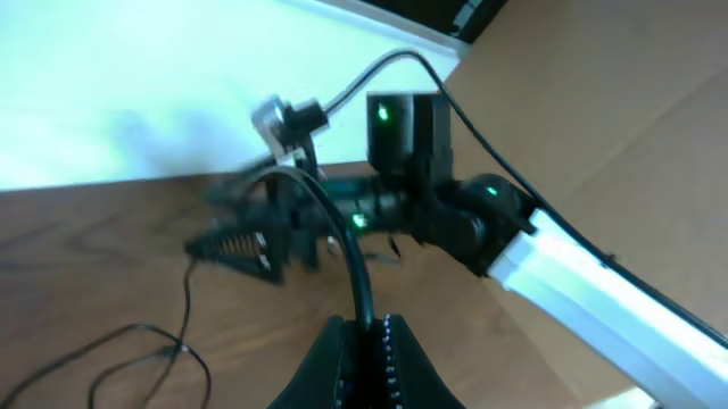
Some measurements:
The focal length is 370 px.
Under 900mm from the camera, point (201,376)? yes
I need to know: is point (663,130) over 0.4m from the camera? yes
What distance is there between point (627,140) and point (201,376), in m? ~0.871m
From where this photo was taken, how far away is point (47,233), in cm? ~49.3cm
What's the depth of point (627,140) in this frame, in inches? ~29.4in
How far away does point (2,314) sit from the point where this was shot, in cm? ~41.5cm
